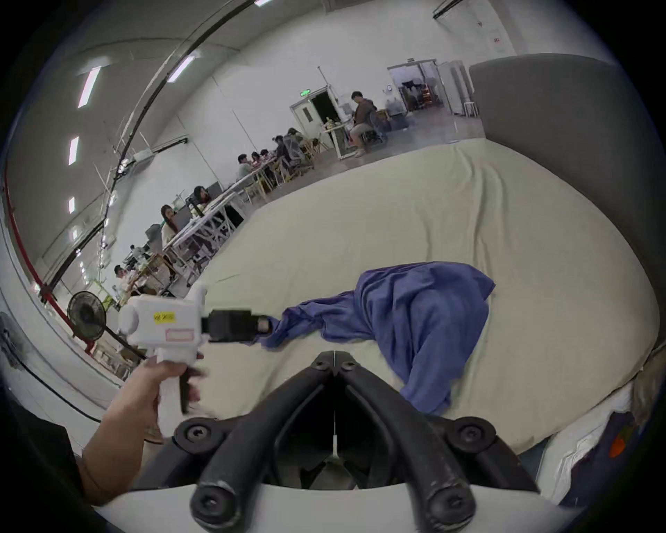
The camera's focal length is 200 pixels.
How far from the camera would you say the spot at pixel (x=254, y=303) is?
60.1 cm
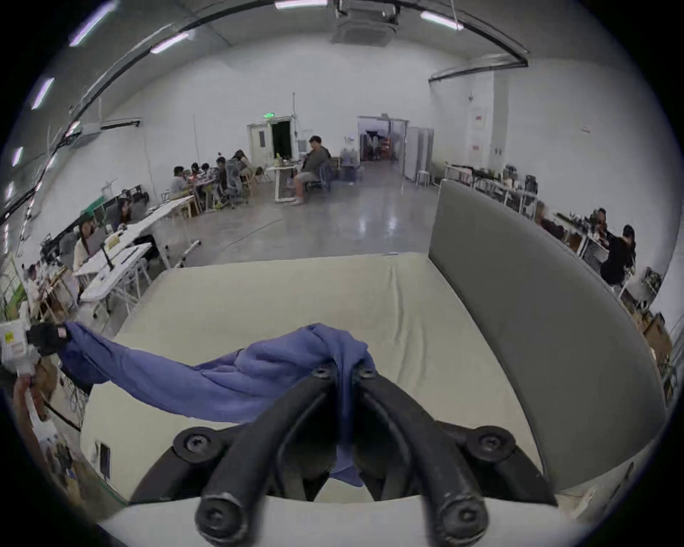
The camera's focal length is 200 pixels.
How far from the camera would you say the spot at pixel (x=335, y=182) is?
533.4 cm
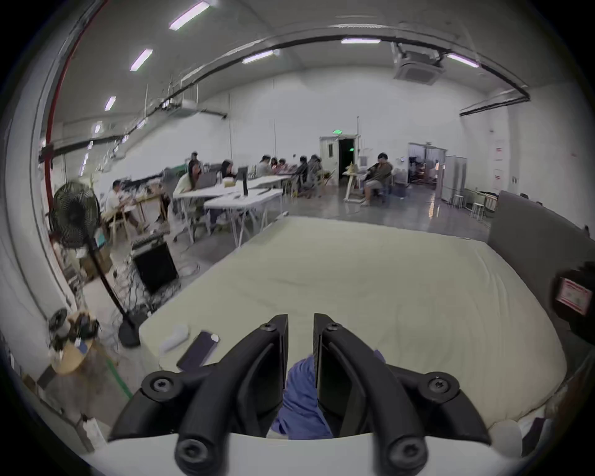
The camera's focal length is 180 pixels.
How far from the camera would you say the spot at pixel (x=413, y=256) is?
86.3 cm
